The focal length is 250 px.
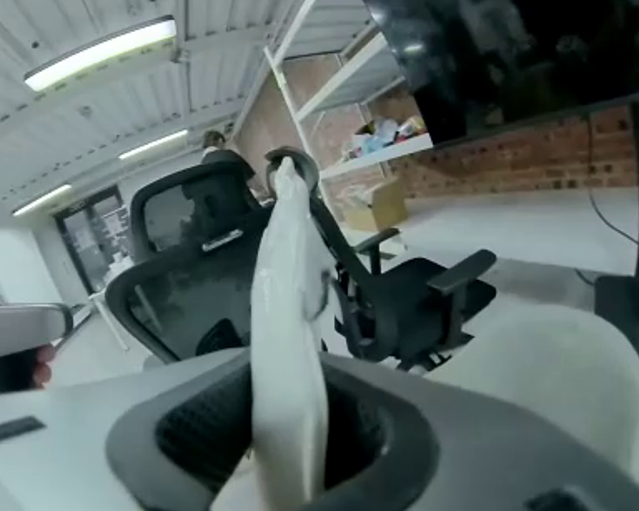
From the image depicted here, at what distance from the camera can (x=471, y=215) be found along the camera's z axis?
1131mm

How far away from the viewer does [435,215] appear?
130.6 cm

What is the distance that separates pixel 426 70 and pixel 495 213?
0.850 metres

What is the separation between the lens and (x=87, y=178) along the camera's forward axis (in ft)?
9.872

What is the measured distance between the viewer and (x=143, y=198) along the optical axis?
423mm

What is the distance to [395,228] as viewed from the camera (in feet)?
4.141

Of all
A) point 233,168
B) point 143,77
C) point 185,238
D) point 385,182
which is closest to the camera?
point 185,238

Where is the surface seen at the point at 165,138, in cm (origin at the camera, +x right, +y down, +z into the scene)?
(-235.0, -178.8, 318.5)

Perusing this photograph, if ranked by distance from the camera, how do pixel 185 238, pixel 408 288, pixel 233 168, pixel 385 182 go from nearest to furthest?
pixel 185 238
pixel 233 168
pixel 408 288
pixel 385 182

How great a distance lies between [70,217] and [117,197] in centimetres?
100.4

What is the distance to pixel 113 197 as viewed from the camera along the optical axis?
11.461ft

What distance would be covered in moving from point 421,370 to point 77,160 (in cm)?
500.9

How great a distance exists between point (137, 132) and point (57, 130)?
1391 millimetres

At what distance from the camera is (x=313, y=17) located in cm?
101.2

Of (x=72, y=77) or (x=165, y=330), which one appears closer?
(x=165, y=330)

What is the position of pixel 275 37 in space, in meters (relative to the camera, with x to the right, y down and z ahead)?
(-0.388, -2.227, 2.007)

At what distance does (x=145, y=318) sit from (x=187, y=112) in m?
4.191

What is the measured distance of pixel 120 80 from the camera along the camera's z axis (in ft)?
5.315

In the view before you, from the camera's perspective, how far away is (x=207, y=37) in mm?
1879

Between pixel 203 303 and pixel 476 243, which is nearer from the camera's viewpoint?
pixel 203 303

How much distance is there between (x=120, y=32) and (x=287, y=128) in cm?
220.3

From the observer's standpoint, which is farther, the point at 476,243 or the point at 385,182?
the point at 385,182

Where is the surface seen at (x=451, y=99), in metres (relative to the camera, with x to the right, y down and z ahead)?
(0.290, -0.321, 0.453)
